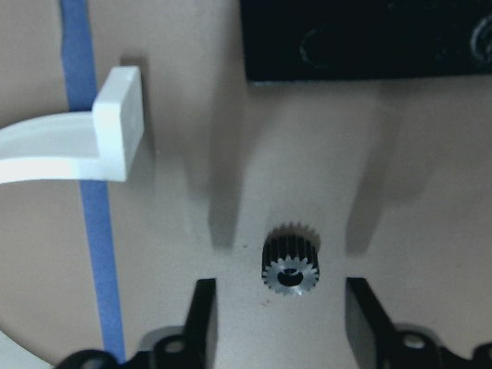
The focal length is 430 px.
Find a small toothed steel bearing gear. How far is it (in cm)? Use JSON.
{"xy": [291, 264], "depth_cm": 15.5}
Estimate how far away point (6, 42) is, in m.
0.13
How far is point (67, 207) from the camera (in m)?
0.16
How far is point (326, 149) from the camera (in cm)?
14.3
